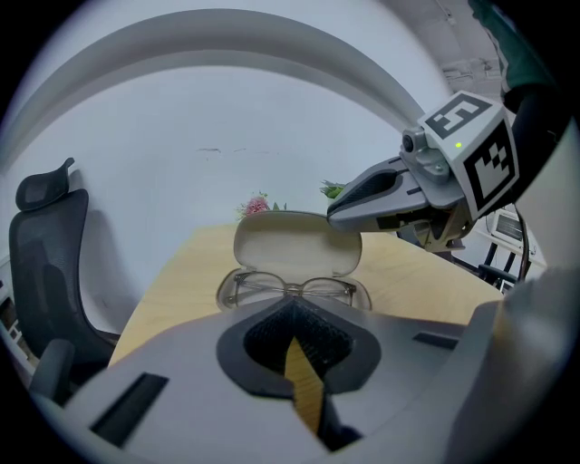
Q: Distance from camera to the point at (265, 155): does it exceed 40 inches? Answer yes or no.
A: no
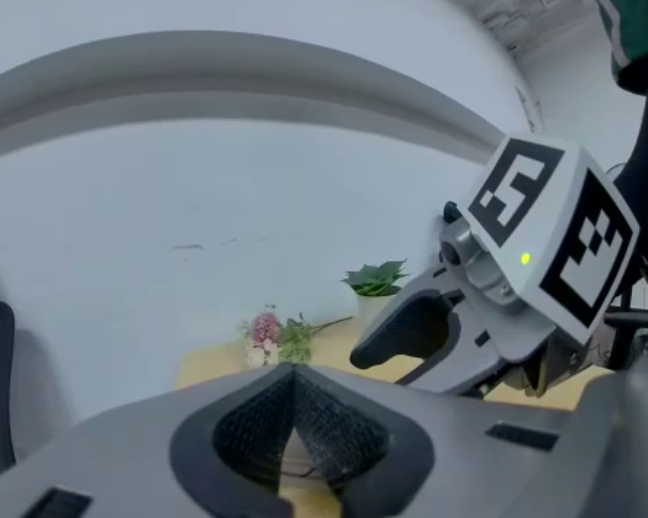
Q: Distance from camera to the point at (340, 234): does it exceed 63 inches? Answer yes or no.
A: no
